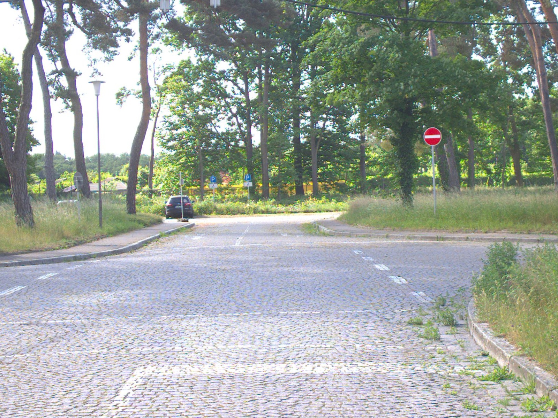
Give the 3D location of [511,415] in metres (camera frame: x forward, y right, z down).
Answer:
(8.22, 1.60, 1.41)

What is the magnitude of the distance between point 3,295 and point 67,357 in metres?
7.42

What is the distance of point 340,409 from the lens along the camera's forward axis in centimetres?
827

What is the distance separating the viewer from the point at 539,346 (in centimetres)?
991

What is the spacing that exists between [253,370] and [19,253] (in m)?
21.6

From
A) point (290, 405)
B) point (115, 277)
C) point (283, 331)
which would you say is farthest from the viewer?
point (115, 277)

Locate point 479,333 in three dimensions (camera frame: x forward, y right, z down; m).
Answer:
(12.22, 2.05, 1.27)

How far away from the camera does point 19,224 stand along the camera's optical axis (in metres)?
38.7

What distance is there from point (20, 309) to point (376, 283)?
5612 mm

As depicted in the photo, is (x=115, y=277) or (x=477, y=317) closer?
(x=477, y=317)

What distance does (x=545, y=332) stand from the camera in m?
10.2

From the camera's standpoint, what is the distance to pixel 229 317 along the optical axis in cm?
1410

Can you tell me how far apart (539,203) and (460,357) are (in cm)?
2476

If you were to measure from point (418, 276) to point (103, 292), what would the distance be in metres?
5.20

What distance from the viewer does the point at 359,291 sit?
676 inches

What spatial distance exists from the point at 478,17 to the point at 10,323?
28983 millimetres

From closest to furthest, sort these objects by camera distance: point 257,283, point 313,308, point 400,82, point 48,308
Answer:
1. point 313,308
2. point 48,308
3. point 257,283
4. point 400,82

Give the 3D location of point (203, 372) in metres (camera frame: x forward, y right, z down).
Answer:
(9.90, -0.62, 1.35)

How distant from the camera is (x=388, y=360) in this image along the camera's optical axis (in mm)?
10590

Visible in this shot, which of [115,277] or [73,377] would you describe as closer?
[73,377]

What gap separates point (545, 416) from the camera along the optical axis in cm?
816

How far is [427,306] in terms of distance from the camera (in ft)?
49.1
